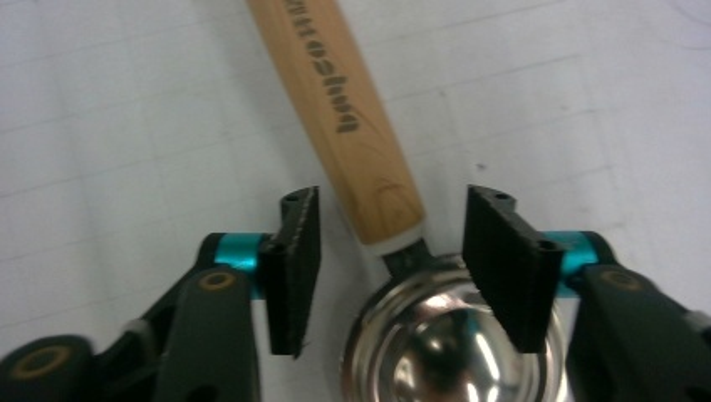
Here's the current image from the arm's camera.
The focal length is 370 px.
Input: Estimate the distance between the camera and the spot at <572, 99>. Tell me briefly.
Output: About 12.1 centimetres.
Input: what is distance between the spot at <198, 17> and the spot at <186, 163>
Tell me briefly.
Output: 4.7 centimetres
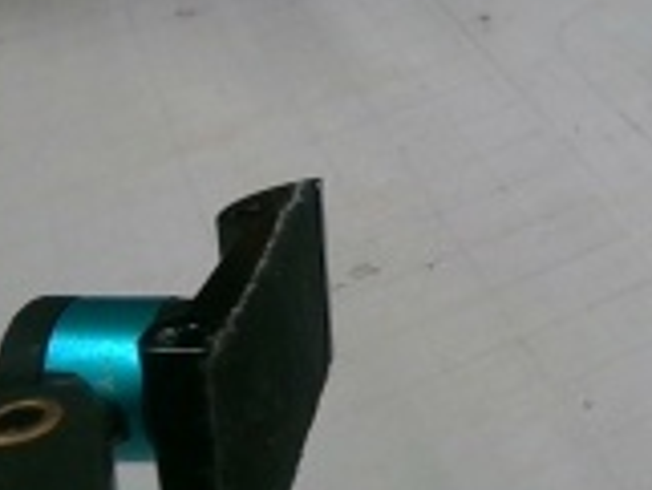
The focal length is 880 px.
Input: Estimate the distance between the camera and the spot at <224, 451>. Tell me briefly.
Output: About 7.4 centimetres.
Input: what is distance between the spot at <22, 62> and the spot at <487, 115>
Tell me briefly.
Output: 20.8 centimetres
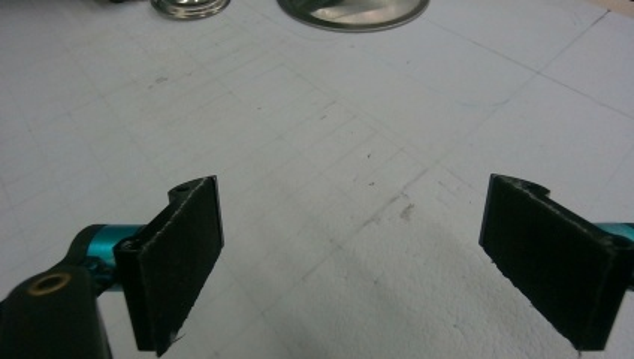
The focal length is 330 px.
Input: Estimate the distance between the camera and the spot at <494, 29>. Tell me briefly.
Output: About 27.2 centimetres.
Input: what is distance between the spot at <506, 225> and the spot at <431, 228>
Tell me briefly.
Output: 7.6 centimetres
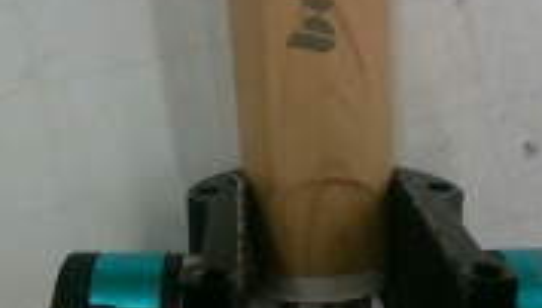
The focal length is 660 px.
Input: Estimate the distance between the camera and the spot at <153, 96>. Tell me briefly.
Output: About 10.8 centimetres.
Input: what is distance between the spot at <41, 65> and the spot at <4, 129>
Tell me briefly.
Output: 1.2 centimetres
